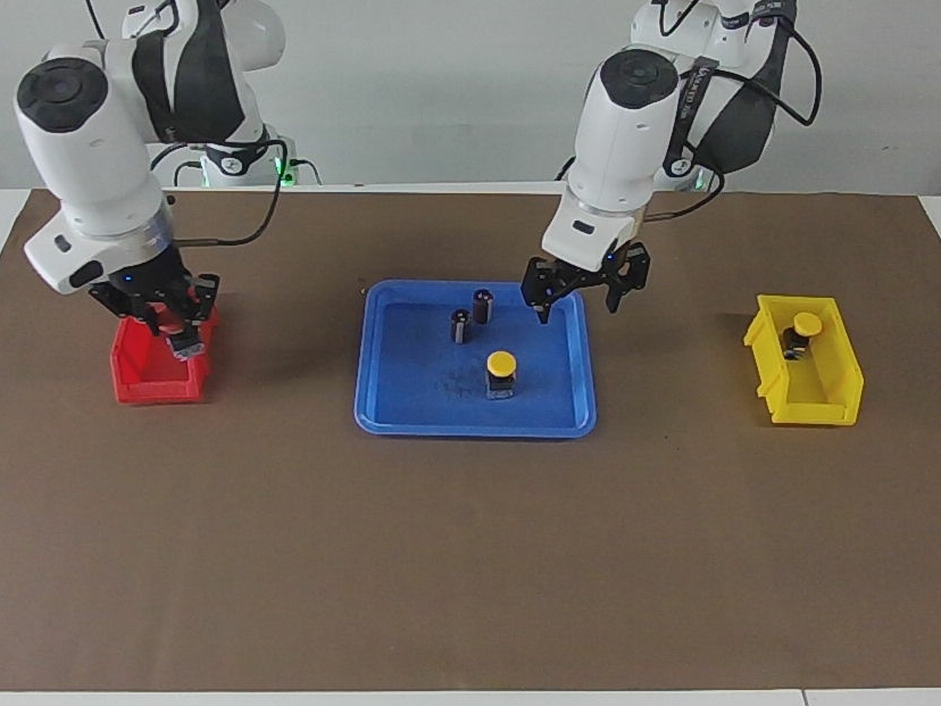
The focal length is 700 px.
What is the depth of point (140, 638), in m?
0.809
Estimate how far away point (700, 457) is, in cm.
95.2
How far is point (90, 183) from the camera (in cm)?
58.0
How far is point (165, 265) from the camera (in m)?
0.710
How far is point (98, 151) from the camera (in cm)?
56.5
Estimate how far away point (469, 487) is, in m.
0.922
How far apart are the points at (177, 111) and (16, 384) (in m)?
0.594
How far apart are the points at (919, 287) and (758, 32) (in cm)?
68.1
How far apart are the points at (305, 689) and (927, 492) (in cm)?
83.3
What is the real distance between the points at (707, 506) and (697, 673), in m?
0.207
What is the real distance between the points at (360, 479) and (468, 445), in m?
0.153
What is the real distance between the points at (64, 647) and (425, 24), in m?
1.434
